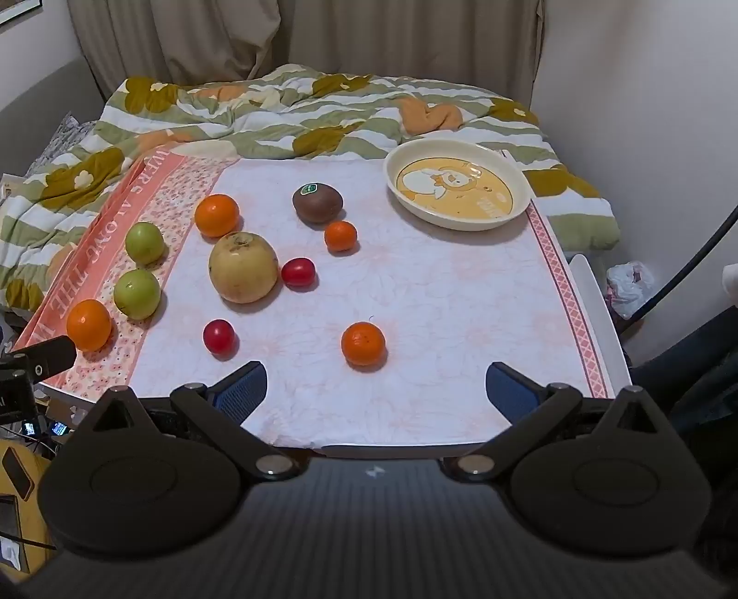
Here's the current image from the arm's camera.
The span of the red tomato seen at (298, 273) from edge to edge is 3 cm.
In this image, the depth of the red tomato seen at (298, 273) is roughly 33 cm.
